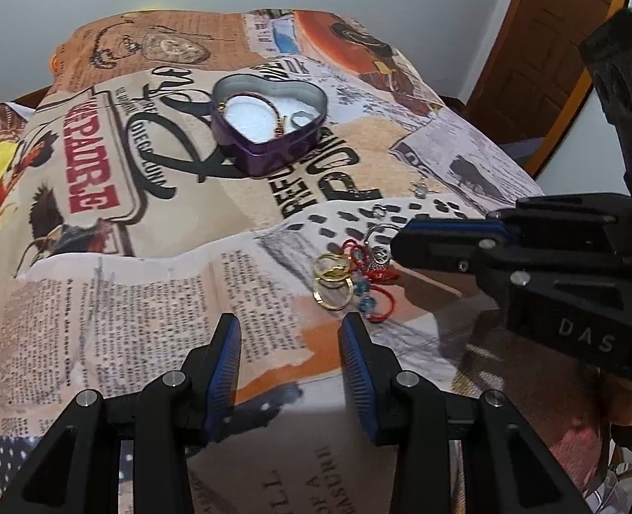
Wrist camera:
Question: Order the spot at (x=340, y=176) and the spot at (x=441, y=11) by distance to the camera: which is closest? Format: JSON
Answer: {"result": "spot at (x=340, y=176)"}

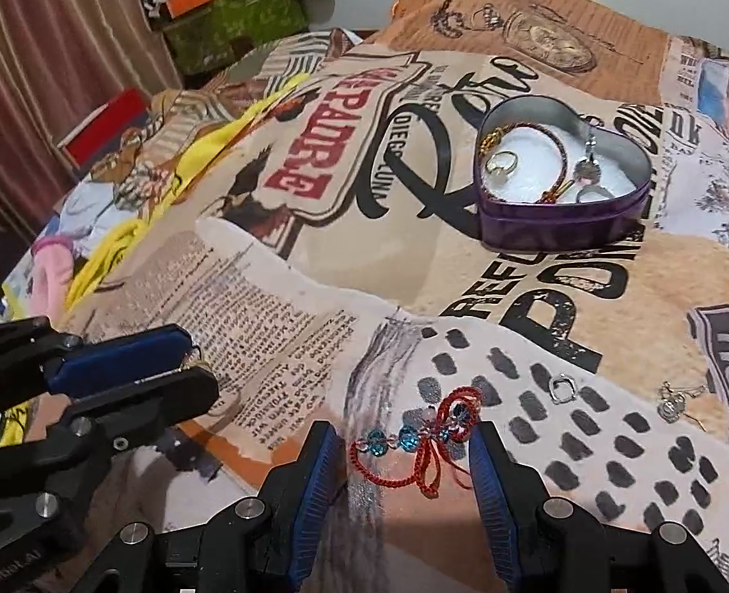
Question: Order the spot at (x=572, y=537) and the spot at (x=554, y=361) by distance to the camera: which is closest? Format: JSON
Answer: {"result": "spot at (x=572, y=537)"}

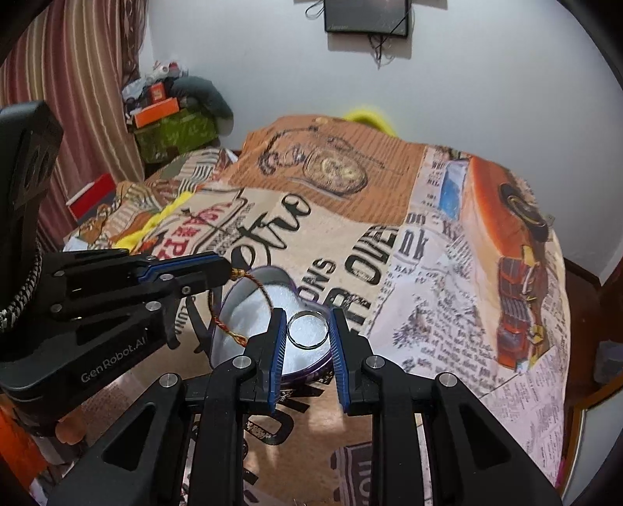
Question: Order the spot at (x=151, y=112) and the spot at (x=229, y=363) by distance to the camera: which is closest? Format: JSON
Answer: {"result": "spot at (x=229, y=363)"}

